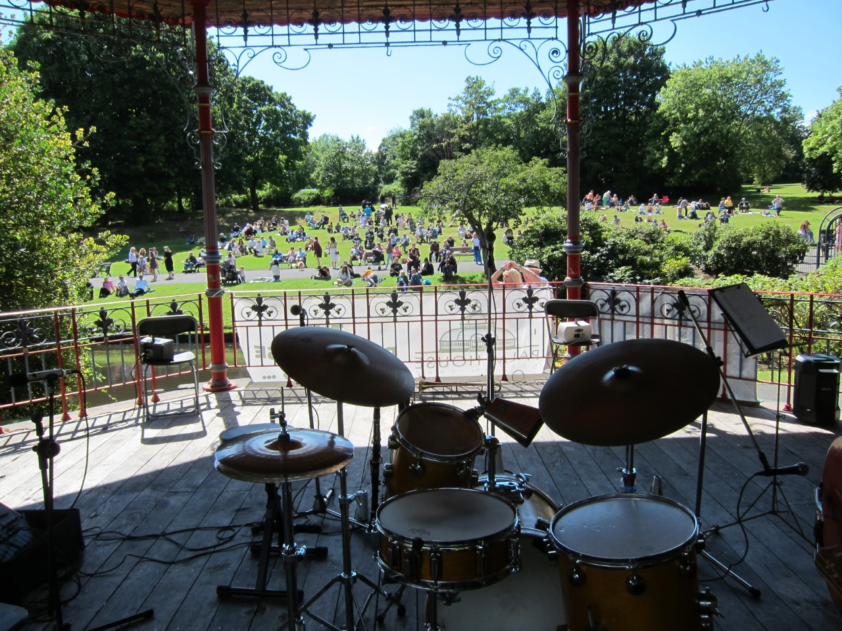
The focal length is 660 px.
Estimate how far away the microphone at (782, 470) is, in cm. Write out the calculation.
Opposite edges: (757, 471), (808, 470)
Actual span parallel to the image plane ~ 24.3 cm
Span in pixels = sqrt((808 - 757)**2 + (471 - 470)**2) = 51 px
Depth = focal length * actual span / span in pixels = 660 * 24.3 / 51 = 314.5 cm
